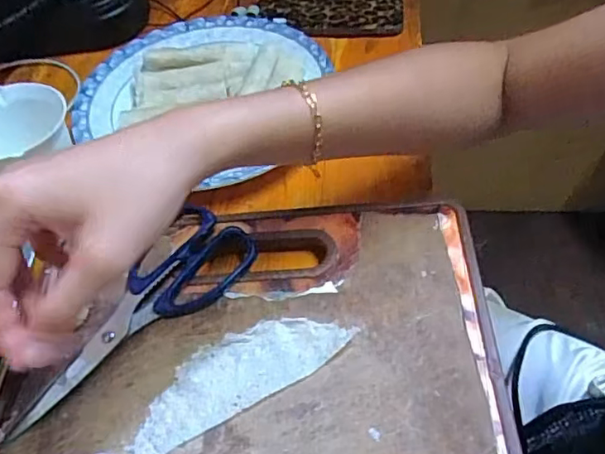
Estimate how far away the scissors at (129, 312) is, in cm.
35.8
